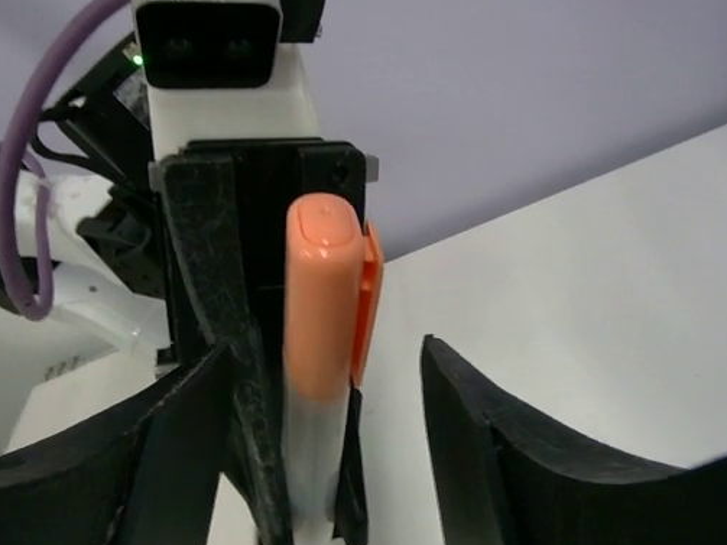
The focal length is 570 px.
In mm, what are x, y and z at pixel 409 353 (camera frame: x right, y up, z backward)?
(52, -92, -653)

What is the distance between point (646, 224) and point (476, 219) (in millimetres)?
220

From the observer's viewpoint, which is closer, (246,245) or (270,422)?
(270,422)

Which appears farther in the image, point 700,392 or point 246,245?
point 700,392

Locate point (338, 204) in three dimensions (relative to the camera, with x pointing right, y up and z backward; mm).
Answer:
(-5, 14, -114)

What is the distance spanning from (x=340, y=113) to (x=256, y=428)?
557mm

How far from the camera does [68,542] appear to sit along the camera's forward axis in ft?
0.202

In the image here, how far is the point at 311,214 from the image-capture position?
11.0 centimetres

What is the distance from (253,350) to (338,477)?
1.77 inches

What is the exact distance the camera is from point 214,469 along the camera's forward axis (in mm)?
127

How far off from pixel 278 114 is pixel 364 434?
466 mm

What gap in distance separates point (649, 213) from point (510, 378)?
9.85 inches

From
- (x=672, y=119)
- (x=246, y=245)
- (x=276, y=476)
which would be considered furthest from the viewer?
(x=672, y=119)

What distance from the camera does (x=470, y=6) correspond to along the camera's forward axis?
0.598 metres

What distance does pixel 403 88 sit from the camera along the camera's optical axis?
654mm

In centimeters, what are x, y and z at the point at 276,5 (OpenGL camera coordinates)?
(-2.6, 8.0, -17.0)

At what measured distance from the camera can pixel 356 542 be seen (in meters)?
0.162

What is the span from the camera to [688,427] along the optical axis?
0.467 meters

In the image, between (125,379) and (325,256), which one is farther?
(125,379)

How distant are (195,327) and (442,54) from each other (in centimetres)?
52.4

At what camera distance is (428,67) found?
63.9 cm

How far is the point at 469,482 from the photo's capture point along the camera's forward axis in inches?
3.72

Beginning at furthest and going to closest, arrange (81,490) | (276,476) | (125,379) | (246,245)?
1. (125,379)
2. (246,245)
3. (276,476)
4. (81,490)
